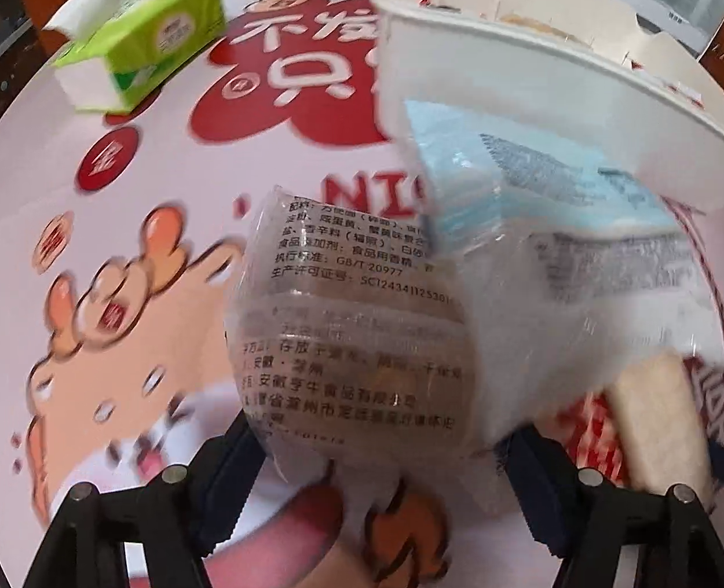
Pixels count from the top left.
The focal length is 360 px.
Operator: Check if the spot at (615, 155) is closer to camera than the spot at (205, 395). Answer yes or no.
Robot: no
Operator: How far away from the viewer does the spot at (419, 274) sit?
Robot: 9.9 centimetres
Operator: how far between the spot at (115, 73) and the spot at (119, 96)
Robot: 2.1 centimetres
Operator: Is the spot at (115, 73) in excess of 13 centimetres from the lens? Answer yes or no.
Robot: yes
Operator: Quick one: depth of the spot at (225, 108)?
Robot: 20.3 centimetres
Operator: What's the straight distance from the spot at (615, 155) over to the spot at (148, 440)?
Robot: 28.7 centimetres
